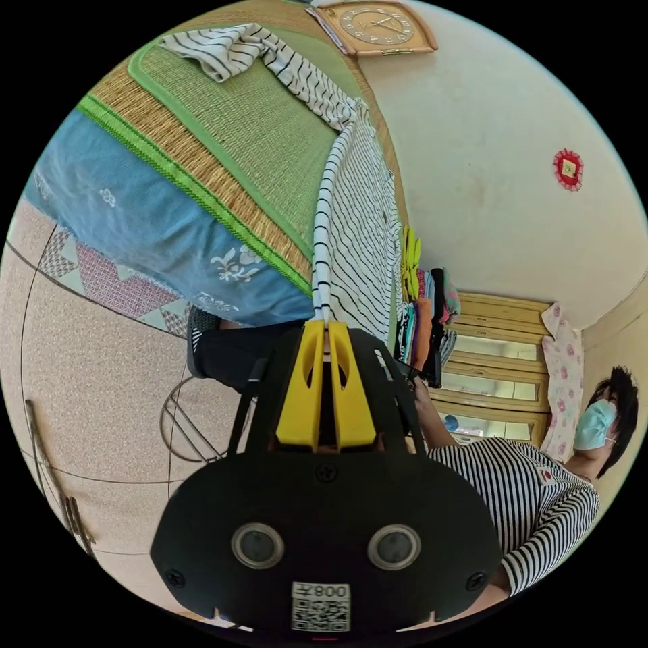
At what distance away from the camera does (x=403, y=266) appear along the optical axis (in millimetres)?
954

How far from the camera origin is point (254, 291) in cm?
24.1

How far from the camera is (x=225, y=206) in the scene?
5.01 inches

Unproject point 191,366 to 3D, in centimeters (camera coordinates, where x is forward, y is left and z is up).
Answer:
(56.4, 47.9, -12.6)

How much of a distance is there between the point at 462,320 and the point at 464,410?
2.730 ft

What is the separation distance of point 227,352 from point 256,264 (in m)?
0.297

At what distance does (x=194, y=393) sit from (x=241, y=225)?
73.1cm

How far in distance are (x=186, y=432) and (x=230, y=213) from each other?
83.6 cm

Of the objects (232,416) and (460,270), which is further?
(460,270)

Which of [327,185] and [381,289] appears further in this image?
[381,289]

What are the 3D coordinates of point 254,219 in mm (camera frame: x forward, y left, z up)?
(157, 70, 108)

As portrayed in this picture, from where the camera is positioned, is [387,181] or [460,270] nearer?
[387,181]

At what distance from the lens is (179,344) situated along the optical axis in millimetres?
556

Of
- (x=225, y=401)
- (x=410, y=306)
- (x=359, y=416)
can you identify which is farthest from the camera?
(x=410, y=306)

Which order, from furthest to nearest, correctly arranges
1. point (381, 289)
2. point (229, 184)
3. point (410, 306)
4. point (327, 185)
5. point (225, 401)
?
1. point (410, 306)
2. point (225, 401)
3. point (381, 289)
4. point (327, 185)
5. point (229, 184)

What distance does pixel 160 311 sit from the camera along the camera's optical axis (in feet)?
1.595

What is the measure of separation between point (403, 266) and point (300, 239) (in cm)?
89.6

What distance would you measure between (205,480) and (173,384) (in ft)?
2.438

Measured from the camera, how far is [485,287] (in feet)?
4.817

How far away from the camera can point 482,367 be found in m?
1.385

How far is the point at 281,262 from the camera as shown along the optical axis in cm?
19.6

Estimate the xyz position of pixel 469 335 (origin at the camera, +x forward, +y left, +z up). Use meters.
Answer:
(1.507, -1.347, -0.046)

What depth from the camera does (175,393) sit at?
553mm
